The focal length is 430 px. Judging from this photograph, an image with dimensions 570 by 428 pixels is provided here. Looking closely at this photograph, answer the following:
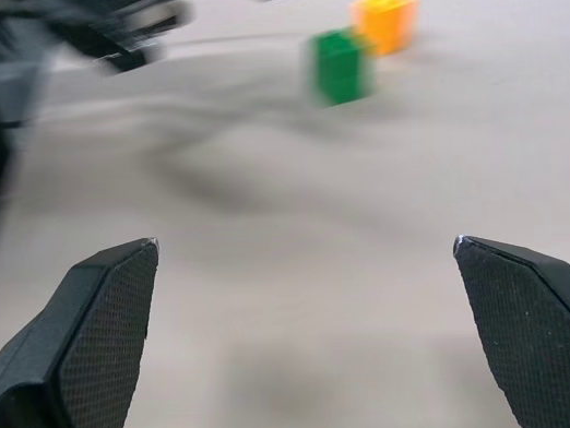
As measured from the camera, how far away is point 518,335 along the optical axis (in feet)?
0.265

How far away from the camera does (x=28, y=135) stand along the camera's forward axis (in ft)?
0.957

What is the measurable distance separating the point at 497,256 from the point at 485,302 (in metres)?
0.011

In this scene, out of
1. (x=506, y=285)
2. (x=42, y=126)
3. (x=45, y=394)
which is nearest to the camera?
(x=45, y=394)

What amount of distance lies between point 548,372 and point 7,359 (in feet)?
0.275

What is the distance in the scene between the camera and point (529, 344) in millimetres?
78

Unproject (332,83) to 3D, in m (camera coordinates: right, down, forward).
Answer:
(0.031, -0.087, 0.287)

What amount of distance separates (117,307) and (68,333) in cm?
1.3

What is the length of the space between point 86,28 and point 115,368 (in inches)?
6.92

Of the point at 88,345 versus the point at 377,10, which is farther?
the point at 377,10

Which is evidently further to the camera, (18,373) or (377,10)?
(377,10)

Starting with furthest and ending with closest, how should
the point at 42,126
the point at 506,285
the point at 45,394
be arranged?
the point at 42,126 → the point at 506,285 → the point at 45,394

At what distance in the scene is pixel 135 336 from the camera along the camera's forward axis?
0.272 feet

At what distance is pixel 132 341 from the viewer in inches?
3.17

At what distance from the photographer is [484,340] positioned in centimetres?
9.2

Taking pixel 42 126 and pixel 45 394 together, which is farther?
pixel 42 126

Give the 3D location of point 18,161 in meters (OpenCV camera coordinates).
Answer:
(-0.171, -0.034, 0.267)

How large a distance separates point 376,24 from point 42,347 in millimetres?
336

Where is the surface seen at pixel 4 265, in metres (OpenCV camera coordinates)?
(-0.137, 0.025, 0.204)

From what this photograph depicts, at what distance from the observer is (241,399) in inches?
5.01

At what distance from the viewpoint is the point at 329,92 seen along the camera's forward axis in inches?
11.37

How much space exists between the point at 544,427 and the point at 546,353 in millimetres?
12

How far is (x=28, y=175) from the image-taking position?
0.254 meters
